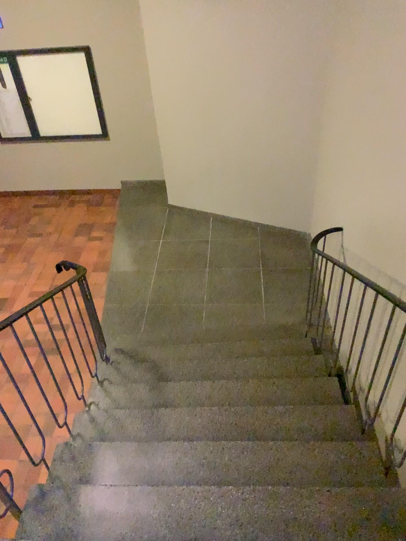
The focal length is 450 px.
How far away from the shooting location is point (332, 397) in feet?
9.10

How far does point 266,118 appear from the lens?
179 inches

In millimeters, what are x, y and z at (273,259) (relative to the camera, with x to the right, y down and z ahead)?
(783, -53, 4977)

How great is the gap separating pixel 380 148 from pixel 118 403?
7.18ft

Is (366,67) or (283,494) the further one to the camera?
(366,67)

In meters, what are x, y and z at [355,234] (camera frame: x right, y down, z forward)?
(1.06, -0.21, 3.10)

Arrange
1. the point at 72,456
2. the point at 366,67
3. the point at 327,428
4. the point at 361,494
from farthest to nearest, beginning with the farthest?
1. the point at 366,67
2. the point at 327,428
3. the point at 72,456
4. the point at 361,494

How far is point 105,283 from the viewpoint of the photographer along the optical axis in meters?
4.82

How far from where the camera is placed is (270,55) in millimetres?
4152

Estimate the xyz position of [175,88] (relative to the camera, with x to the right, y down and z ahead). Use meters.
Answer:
(-0.28, -1.89, 4.82)

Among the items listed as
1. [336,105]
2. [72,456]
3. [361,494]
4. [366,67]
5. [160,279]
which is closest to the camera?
[361,494]

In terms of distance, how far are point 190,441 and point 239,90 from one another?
3439 mm

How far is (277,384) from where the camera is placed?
2.97m

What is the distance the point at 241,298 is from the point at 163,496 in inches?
107

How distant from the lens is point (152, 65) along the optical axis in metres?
4.79

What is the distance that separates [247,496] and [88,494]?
690 millimetres

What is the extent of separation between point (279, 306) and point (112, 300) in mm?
1687

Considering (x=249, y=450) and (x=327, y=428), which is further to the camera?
(x=327, y=428)

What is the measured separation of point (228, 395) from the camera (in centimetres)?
288

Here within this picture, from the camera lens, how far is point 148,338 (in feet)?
12.9

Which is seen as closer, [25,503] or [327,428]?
[25,503]

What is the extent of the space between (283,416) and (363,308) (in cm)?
82

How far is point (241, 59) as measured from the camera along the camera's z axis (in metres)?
4.30
